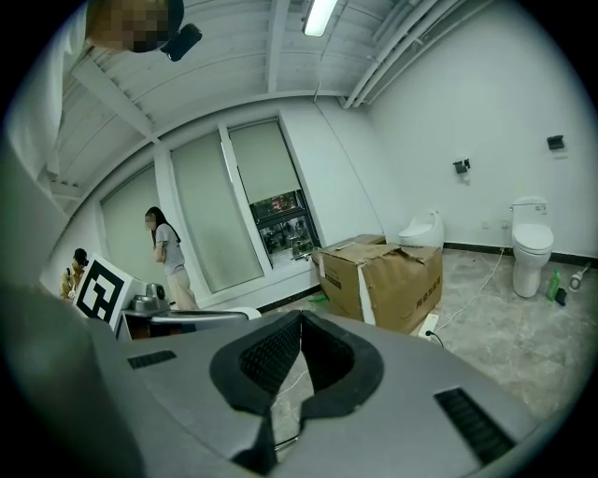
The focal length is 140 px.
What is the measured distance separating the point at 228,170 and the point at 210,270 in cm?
131.1

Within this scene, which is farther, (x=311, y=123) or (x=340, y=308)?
(x=311, y=123)

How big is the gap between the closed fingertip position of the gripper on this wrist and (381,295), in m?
0.715

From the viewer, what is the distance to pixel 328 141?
5.695 ft

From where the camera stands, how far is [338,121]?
1761mm

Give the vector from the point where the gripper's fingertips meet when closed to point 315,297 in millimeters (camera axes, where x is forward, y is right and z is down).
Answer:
(1543, 194, 663)

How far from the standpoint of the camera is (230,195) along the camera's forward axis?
1.654 meters

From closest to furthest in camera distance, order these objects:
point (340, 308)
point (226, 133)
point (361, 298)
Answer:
point (361, 298) → point (340, 308) → point (226, 133)

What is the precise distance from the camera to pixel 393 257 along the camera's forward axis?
2.240ft

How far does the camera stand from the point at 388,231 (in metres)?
1.949

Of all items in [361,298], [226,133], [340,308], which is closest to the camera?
[361,298]

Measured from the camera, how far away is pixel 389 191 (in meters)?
1.935

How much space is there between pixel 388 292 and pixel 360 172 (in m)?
1.776

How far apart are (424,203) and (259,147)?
8.126ft

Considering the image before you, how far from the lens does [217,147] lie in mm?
1575

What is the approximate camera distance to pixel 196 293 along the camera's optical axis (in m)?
1.555

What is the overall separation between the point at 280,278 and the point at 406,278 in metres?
1.363

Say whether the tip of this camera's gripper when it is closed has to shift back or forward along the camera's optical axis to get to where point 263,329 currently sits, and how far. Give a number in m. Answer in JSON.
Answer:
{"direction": "back", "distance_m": 0.034}

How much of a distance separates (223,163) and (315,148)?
4.072 feet

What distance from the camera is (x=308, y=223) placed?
202.0cm

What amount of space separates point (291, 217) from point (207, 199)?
1.145 meters

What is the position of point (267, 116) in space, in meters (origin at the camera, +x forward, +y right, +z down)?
(1.662, -0.478, -1.816)

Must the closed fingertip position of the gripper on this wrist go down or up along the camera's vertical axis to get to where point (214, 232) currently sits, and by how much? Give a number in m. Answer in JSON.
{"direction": "up", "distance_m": 0.132}

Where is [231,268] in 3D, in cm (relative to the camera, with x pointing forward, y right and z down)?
(169.7, -89.0, 38.0)

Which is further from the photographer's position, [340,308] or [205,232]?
[205,232]

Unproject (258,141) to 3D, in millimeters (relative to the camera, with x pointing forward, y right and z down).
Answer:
(1725, -593, -1390)
